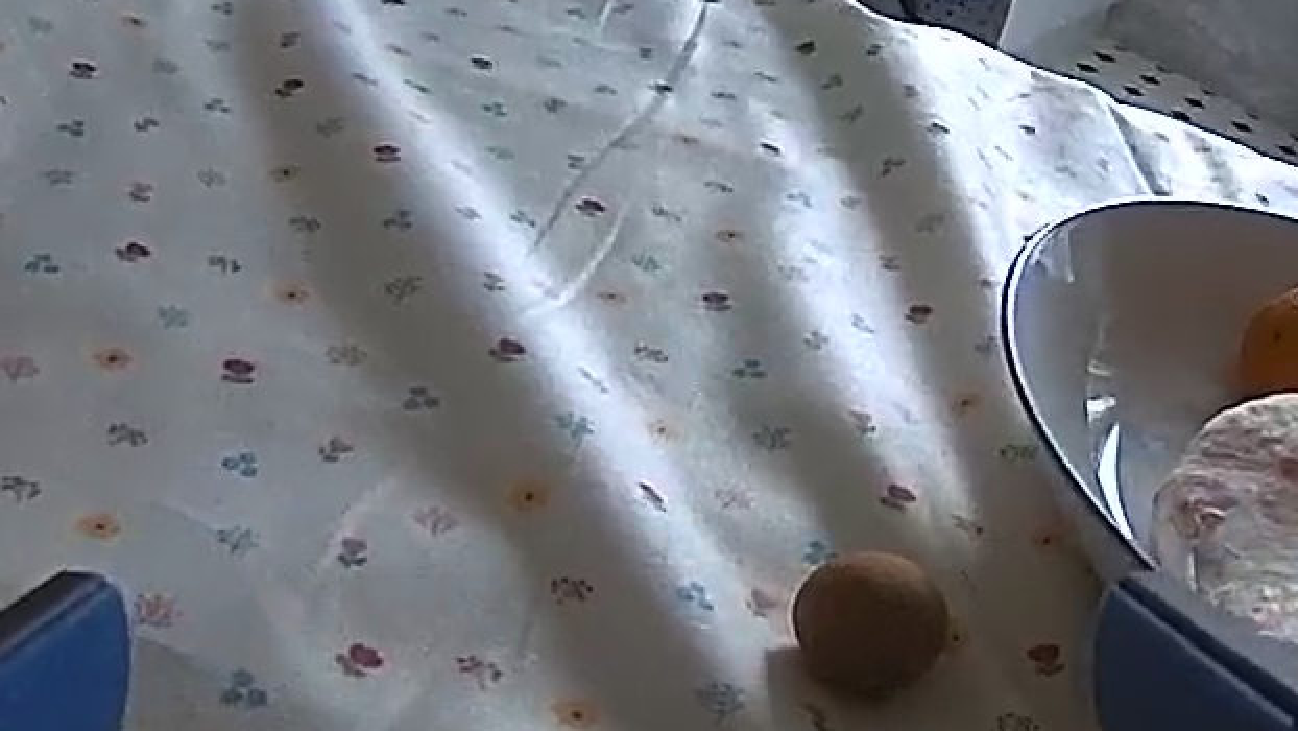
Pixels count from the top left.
Operator: Quick check: width of the small brown round fruit at [871, 621]?
Robot: About 2.7 centimeters
Operator: how far the small brown round fruit at [871, 621] from the white bowl at [1127, 301]
Robot: About 14.0 centimeters
